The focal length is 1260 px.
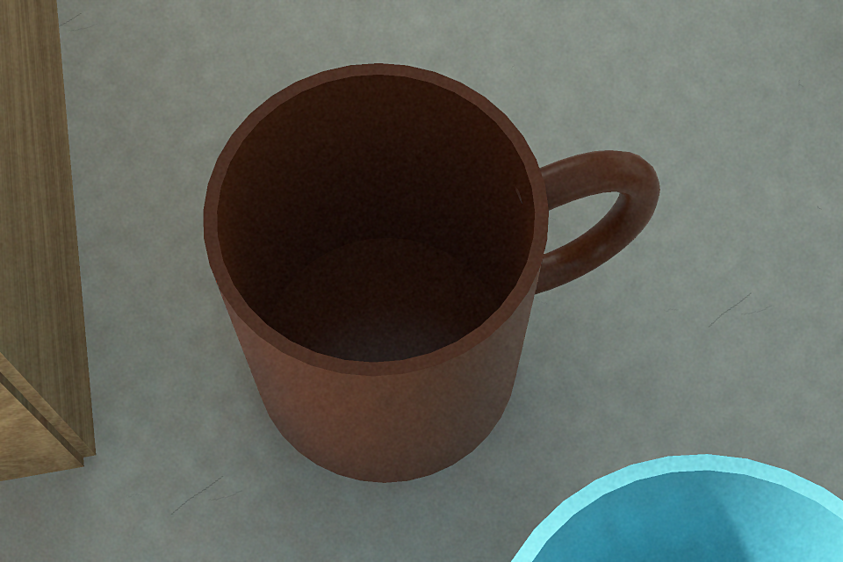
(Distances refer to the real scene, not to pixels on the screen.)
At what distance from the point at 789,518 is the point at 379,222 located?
158 mm

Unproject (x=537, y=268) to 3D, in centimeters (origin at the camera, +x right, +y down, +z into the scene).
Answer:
(2.5, -0.3, 26.8)

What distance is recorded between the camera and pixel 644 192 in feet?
0.999

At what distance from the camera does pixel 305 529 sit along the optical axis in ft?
1.118

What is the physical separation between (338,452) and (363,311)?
0.052 m

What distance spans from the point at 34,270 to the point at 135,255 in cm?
6.0

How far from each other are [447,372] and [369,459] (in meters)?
0.064

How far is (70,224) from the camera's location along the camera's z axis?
367 millimetres

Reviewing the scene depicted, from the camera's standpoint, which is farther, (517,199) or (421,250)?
(421,250)

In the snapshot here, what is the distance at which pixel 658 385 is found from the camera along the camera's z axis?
35.7cm

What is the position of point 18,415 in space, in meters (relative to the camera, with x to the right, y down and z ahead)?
(-0.096, 0.032, 0.300)

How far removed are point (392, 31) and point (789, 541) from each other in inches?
8.59

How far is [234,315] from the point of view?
27.0 cm

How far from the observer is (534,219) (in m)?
0.273

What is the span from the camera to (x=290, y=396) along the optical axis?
293 mm

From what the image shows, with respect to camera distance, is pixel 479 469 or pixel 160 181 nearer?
pixel 479 469

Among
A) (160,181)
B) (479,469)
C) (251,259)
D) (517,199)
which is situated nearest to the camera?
(517,199)

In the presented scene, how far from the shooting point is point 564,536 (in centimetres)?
23.4

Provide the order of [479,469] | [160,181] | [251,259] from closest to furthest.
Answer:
[251,259] → [479,469] → [160,181]

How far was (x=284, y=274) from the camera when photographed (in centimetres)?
35.5

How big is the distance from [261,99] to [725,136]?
144 millimetres

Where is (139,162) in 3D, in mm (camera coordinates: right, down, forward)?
(-86, -36, 383)

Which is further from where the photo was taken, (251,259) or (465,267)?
(465,267)
